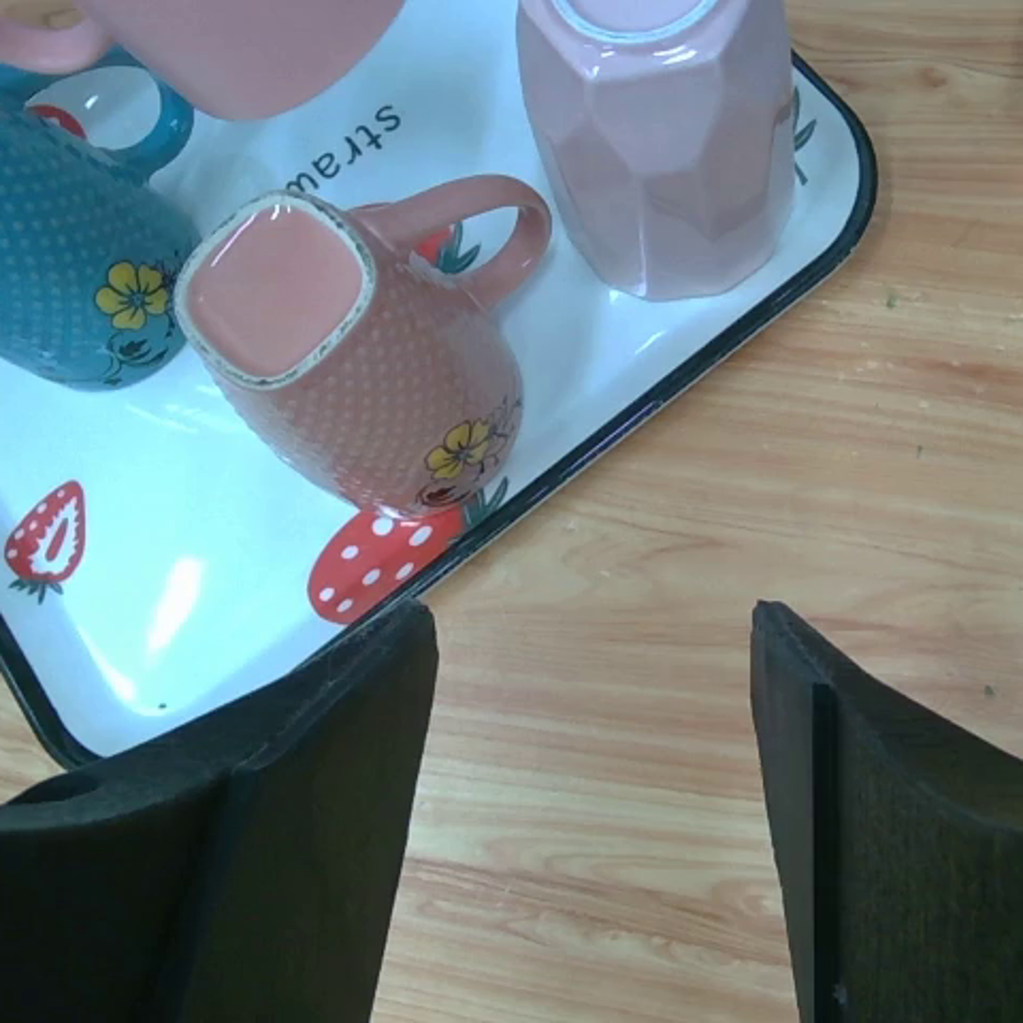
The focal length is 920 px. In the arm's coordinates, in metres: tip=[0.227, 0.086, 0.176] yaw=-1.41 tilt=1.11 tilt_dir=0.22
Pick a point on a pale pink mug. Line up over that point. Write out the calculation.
Pale pink mug: at (350, 342)
Where the gripper would land: (669, 678)
Gap right in the picture ≈ -0.071 m
Gap up in the picture ≈ 0.077 m
Picture right, in the arm's axes = (cos(yaw), sin(yaw)) = (cos(-1.41), sin(-1.41)) = (0.160, -0.987)
Picture up, in the arm's axes = (-sin(yaw), cos(yaw)) = (0.987, 0.160)
Move = gap right × picture right + gap up × picture up = -0.071 × (0.160, -0.987) + 0.077 × (0.987, 0.160) = (0.065, 0.082) m
Target = tip + move = (0.227, 0.086) + (0.065, 0.082) = (0.292, 0.168) m
Distance to move = √(0.065² + 0.082²) = 0.105 m
Lined up already (within 0.02 m)? 0.105 ≥ 0.02, so no
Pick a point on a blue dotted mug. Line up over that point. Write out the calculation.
Blue dotted mug: at (11, 222)
Where the gripper would land: (669, 678)
Gap right in the picture ≈ -0.188 m
Gap up in the picture ≈ 0.129 m
Picture right, in the arm's axes = (cos(yaw), sin(yaw)) = (cos(-1.41), sin(-1.41)) = (0.160, -0.987)
Picture up, in the arm's axes = (-sin(yaw), cos(yaw)) = (0.987, 0.160)
Move = gap right × picture right + gap up × picture up = -0.188 × (0.160, -0.987) + 0.129 × (0.987, 0.160) = (0.097, 0.206) m
Target = tip + move = (0.227, 0.086) + (0.097, 0.206) = (0.324, 0.292) m
Distance to move = √(0.097² + 0.206²) = 0.228 m
Lined up already (within 0.02 m)? 0.228 ≥ 0.02, so no
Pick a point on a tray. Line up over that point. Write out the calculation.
Tray: at (167, 612)
Where the gripper would land: (669, 678)
Gap right in the picture ≈ -0.181 m
Gap up in the picture ≈ 0.023 m
Picture right, in the arm's axes = (cos(yaw), sin(yaw)) = (cos(-1.41), sin(-1.41)) = (0.160, -0.987)
Picture up, in the arm's axes = (-sin(yaw), cos(yaw)) = (0.987, 0.160)
Move = gap right × picture right + gap up × picture up = -0.181 × (0.160, -0.987) + 0.023 × (0.987, 0.160) = (-0.006, 0.182) m
Target = tip + move = (0.227, 0.086) + (-0.006, 0.182) = (0.221, 0.268) m
Distance to move = √((-0.006)² + 0.182²) = 0.182 m
Lined up already (within 0.02 m)? 0.182 ≥ 0.02, so no
